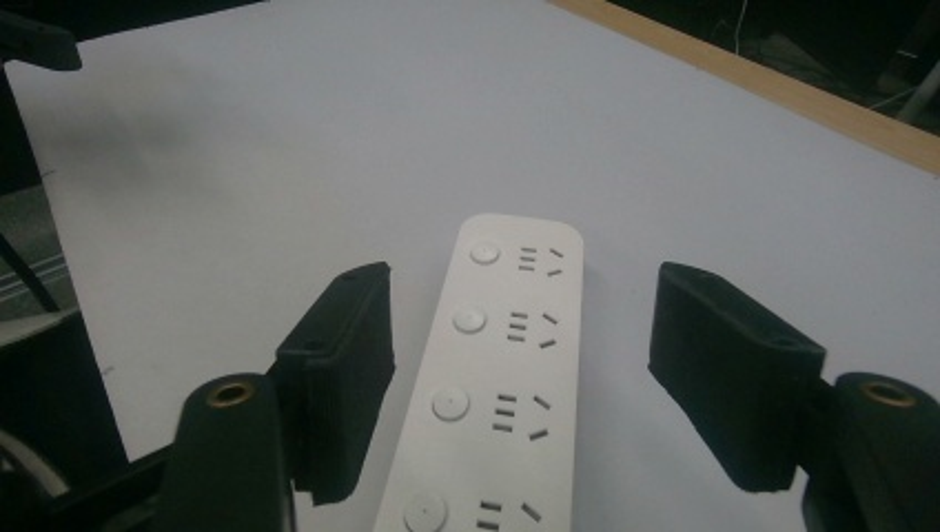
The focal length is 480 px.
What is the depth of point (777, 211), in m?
0.324
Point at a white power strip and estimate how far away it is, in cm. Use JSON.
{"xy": [482, 477], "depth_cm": 17.7}
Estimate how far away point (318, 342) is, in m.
0.073
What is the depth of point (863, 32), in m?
1.233
